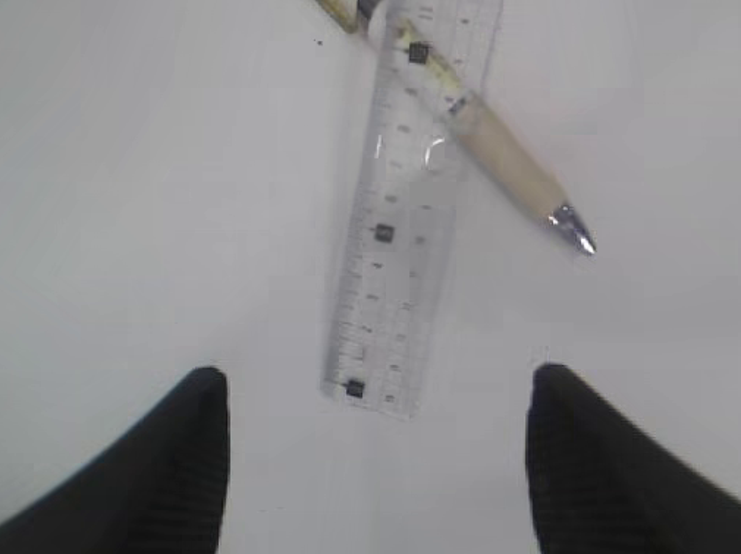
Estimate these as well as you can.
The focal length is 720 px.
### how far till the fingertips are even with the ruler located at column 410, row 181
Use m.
0.096 meters.

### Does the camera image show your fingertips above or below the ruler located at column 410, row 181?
Below.

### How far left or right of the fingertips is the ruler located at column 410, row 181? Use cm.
1.0 centimeters to the right.

